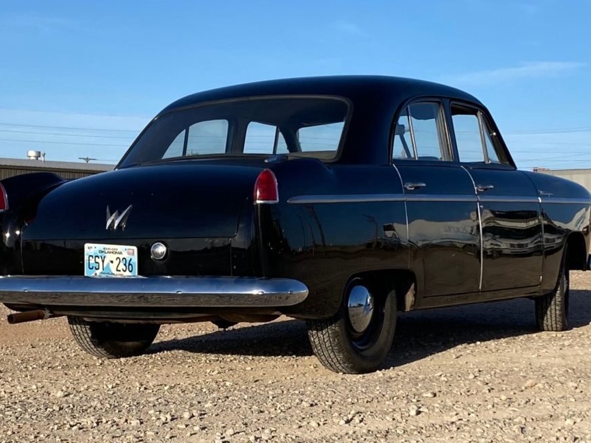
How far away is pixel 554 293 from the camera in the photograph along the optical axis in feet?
23.3

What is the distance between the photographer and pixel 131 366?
18.3ft

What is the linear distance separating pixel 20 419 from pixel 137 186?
1.38 m

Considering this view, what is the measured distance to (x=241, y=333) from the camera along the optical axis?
7.15 m

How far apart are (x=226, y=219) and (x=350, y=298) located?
91 cm

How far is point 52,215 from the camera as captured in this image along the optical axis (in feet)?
16.1

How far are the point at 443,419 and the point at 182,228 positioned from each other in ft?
5.11

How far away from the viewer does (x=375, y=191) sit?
5083 millimetres

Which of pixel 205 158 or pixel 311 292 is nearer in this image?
pixel 311 292

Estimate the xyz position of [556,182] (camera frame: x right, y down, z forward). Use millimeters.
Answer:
(2004, -302, 7097)

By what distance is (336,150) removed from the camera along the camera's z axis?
5.25m

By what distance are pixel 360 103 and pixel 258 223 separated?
1341 mm

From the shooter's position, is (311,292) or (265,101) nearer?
(311,292)

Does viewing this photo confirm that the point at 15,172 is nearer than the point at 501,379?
No

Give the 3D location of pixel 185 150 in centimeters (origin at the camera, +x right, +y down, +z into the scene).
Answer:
(-69, -44, 572)

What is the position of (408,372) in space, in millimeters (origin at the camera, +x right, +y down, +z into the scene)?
(635, 850, 5175)

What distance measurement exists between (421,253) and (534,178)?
1.87 meters

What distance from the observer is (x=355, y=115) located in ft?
17.5

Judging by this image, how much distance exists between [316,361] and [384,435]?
1.92 m

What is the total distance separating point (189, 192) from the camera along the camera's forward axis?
15.3 ft

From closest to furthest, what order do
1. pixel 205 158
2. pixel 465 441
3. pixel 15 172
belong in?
1. pixel 465 441
2. pixel 205 158
3. pixel 15 172

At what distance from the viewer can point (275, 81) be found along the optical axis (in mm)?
5854

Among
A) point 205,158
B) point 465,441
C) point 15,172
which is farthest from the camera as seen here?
point 15,172
